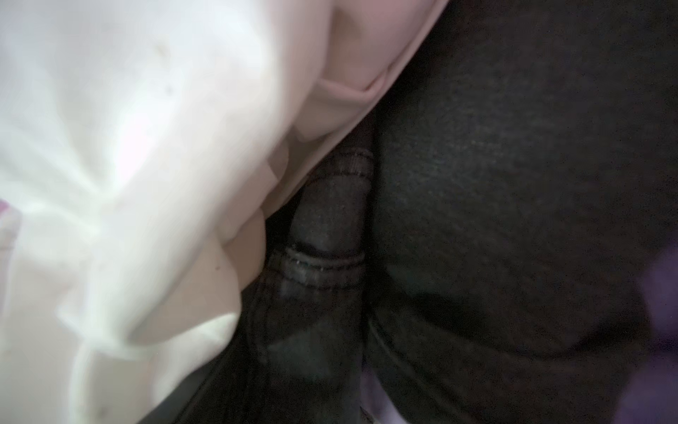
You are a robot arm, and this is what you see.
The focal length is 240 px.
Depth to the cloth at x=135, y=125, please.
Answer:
About 47 millimeters.
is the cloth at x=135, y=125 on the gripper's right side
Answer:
No.
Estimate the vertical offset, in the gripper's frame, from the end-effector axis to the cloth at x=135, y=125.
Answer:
Up 80 millimeters.
